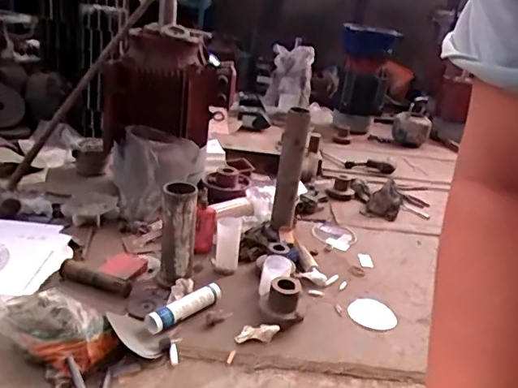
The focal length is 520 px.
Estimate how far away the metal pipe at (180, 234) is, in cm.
148.2
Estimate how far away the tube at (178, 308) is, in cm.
139.5
